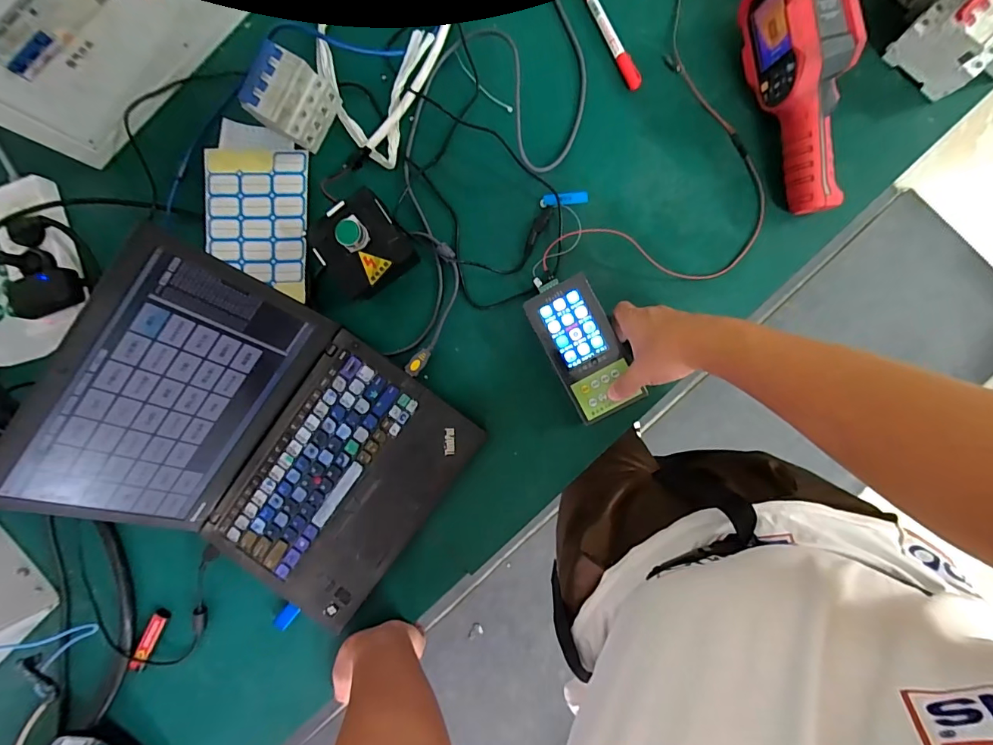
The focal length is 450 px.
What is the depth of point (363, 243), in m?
0.46
